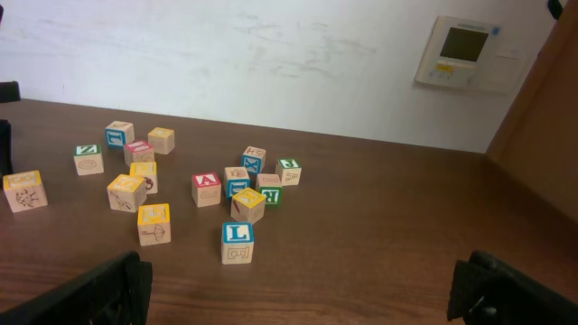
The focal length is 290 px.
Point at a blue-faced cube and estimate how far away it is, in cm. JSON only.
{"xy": [254, 154], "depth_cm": 45.1}
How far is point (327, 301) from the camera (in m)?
0.282
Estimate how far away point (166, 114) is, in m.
0.613
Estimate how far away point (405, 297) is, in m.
0.301
